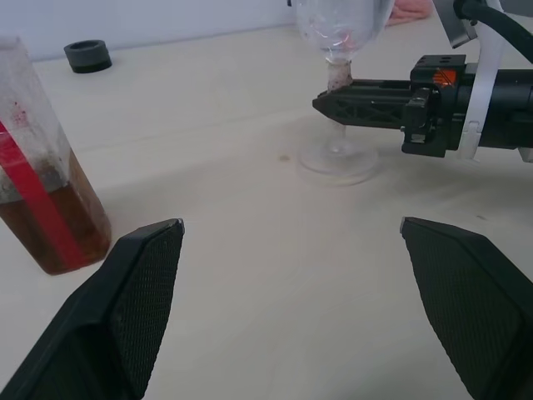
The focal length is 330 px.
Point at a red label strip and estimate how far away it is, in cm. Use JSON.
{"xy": [25, 178], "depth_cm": 17.5}
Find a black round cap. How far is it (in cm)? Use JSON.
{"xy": [87, 56], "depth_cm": 51.4}
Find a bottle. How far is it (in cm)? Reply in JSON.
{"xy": [51, 206], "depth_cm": 19.0}
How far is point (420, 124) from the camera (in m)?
0.206
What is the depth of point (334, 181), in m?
0.276
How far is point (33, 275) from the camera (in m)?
0.218
